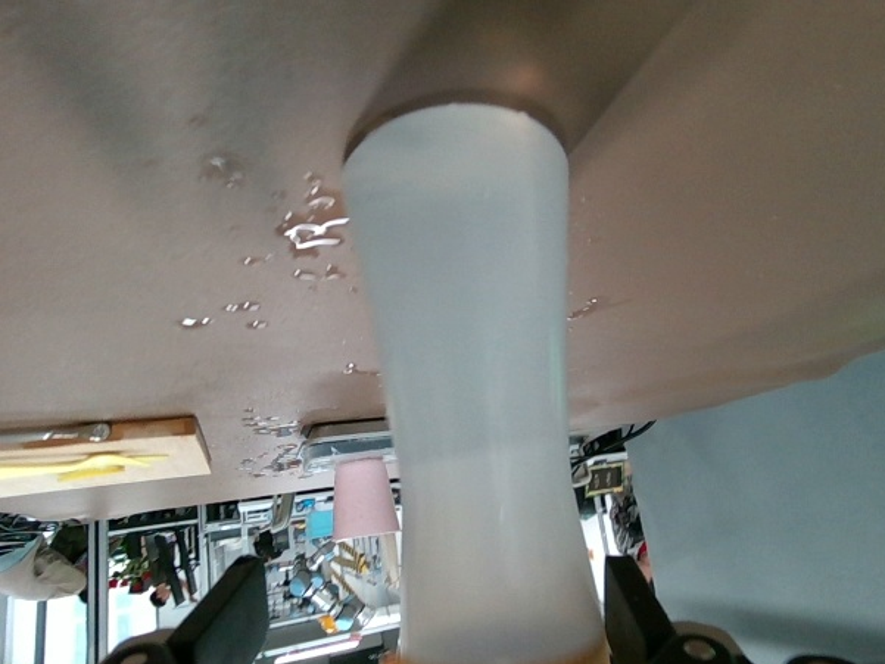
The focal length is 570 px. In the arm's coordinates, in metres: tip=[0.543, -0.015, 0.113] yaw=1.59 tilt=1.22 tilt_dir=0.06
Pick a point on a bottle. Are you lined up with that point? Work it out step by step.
Bottle: at (471, 368)
Going straight down, the gripper lands at: (396, 194)
Offset right in the picture ≈ 0.017 m
Offset up in the picture ≈ 0.030 m (as if seen from straight overhead; perspective puts the point's pixel below the landing spot)
Picture right, in the arm's axes = (cos(yaw), sin(yaw)) = (cos(1.59), sin(1.59)) = (-0.019, 1.000)
Picture up, in the arm's axes = (-sin(yaw), cos(yaw)) = (-1.000, -0.019)
Move = offset right · picture right + offset up · picture up = 0.017 · (-0.019, 1.000) + 0.030 · (-1.000, -0.019) = (-0.030, 0.016) m
Target = tip + move = (0.543, -0.015) + (-0.030, 0.016) = (0.513, 0.001) m
Distance to move = √((-0.030)² + 0.016²) = 0.034 m
Lined up (within 0.02 m)? 0.034 ≥ 0.02, so no
